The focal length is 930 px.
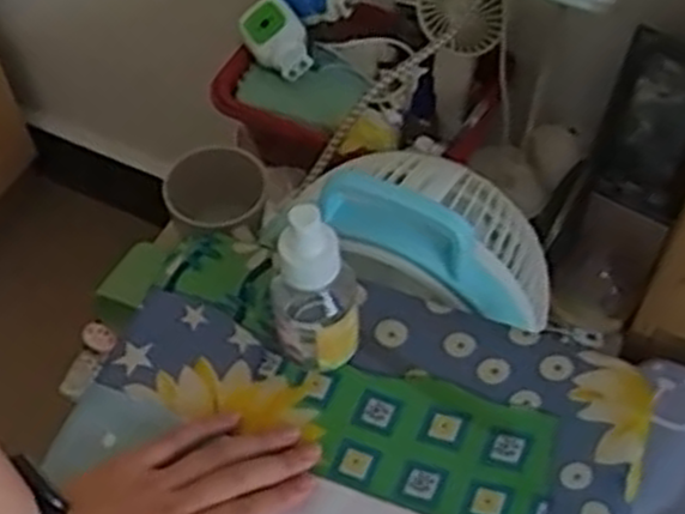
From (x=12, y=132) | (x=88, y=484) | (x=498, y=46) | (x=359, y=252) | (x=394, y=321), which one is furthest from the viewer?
(x=12, y=132)

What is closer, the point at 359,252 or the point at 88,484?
the point at 88,484

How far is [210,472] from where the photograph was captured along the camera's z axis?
1.593 ft

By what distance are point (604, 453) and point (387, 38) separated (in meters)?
0.493

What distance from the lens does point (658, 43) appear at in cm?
73.8

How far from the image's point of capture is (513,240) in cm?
65.6

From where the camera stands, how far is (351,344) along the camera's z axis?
1.726ft

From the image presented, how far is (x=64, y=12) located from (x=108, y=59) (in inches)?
3.03

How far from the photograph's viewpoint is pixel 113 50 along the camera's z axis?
3.893 feet

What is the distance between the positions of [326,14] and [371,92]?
0.270 ft

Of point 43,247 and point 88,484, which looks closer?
point 88,484

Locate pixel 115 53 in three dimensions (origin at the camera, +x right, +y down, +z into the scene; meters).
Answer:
(-0.288, -0.258, 1.188)

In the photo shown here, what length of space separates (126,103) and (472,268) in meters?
0.768

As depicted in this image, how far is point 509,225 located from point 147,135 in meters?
0.732

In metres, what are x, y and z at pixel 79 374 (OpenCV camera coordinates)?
(-0.236, 0.105, 0.829)

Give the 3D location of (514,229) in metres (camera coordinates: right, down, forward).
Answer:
(0.119, -0.019, 0.655)

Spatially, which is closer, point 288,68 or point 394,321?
point 394,321

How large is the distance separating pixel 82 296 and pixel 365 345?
96.6 cm

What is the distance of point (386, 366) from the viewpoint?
53.5cm

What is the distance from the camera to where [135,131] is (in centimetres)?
126.6

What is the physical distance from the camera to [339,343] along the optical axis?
0.513 meters

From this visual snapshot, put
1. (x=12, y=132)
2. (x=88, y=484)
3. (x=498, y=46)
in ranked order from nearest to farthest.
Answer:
1. (x=88, y=484)
2. (x=498, y=46)
3. (x=12, y=132)

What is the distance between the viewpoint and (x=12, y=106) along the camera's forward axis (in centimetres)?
125.0
